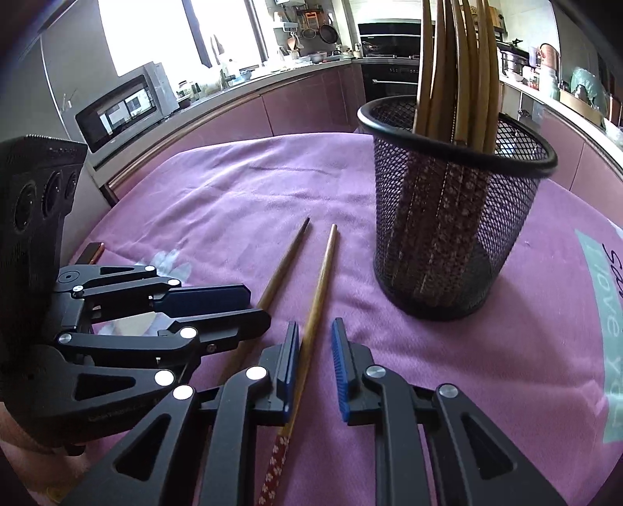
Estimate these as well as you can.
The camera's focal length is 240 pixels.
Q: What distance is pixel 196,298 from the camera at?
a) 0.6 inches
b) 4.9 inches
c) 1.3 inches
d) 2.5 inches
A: b
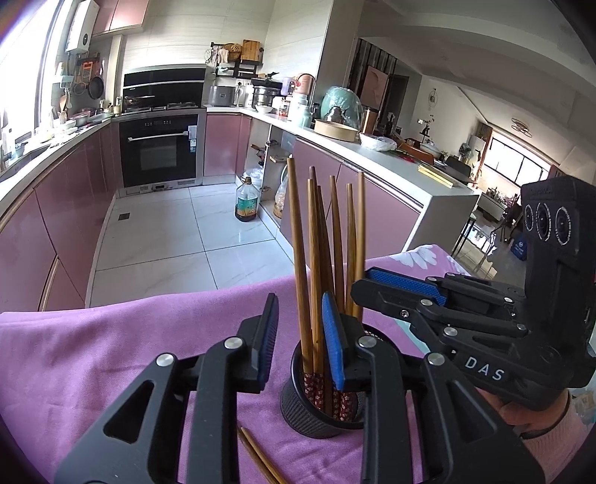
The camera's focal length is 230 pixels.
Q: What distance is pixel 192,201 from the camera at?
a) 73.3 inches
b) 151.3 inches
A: a
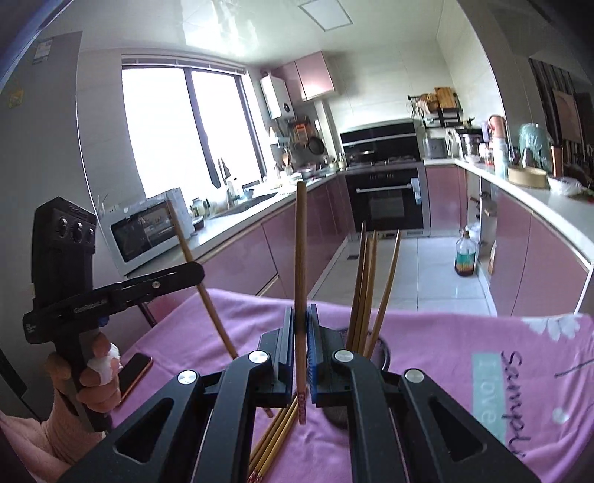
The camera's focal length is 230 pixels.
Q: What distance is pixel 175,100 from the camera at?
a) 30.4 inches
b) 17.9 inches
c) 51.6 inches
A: c
